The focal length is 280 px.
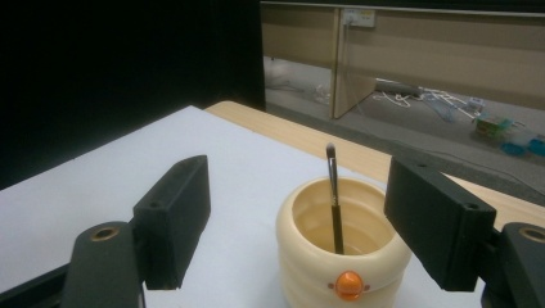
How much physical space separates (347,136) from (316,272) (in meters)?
1.620

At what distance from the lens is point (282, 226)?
0.212m

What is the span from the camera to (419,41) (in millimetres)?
1376

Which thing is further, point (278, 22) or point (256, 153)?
point (278, 22)

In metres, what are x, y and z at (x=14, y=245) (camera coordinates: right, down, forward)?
(-0.305, 0.109, 0.330)

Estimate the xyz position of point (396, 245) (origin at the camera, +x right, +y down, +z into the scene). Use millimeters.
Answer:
(84, 62, 186)

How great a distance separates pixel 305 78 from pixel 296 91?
0.228m

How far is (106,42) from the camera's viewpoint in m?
0.717

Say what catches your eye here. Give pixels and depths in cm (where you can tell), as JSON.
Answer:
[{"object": "orange button", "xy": [348, 284], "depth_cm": 17.6}, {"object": "cup", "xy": [343, 258], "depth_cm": 18.0}, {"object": "brush", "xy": [334, 198]}]

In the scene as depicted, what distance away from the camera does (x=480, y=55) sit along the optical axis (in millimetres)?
1262

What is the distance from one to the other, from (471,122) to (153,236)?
85.15 inches

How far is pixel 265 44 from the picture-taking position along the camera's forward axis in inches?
74.99

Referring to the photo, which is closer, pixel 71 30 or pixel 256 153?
pixel 256 153

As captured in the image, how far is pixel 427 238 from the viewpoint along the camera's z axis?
0.079m

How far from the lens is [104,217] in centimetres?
35.9

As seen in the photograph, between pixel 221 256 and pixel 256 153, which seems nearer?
pixel 221 256

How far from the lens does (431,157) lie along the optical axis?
153.4cm

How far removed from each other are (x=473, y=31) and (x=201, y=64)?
1197mm
